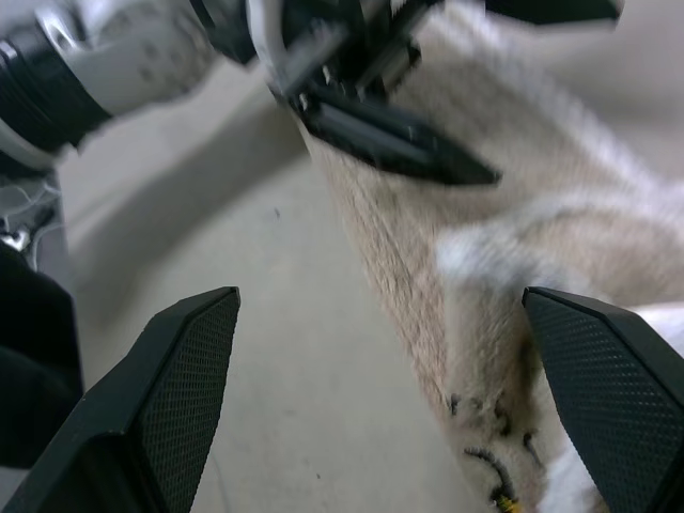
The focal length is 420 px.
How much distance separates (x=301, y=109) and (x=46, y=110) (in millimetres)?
143

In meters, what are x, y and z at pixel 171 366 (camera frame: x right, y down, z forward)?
(-0.026, 0.017, 0.065)

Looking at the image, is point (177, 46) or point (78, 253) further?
point (78, 253)

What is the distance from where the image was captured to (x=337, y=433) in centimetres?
16.3

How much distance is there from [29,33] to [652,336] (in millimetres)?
261

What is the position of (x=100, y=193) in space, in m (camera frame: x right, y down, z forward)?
(-0.168, -0.045, 0.298)

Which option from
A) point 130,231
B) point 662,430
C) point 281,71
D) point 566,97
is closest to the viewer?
point 662,430

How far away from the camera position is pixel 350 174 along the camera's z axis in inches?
8.69

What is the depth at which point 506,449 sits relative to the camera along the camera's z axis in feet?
0.43

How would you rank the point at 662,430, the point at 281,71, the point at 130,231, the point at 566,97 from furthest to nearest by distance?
the point at 130,231 > the point at 566,97 > the point at 281,71 > the point at 662,430

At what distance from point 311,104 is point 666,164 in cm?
14.2

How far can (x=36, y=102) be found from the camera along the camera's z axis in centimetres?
20.4

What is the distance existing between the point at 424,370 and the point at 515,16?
0.478ft

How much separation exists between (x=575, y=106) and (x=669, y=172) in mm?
50

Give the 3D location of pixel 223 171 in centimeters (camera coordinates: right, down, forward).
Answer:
(-7.0, -5.3, 26.1)

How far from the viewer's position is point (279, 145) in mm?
254

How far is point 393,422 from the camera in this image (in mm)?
157

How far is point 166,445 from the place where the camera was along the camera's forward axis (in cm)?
6.3

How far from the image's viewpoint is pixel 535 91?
0.20 metres

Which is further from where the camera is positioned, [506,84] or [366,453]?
[506,84]

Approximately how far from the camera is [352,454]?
15.8cm

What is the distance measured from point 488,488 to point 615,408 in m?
0.08
